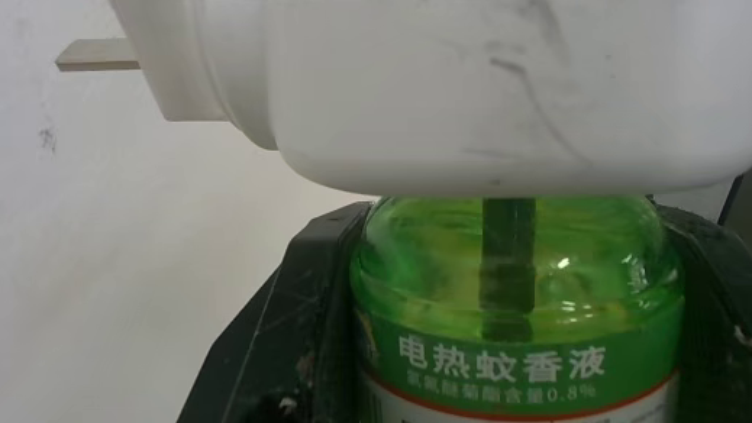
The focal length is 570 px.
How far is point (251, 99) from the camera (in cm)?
6.0
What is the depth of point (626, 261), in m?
0.064
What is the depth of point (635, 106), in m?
0.050
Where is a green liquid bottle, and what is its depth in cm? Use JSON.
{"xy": [468, 359], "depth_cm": 5.9}
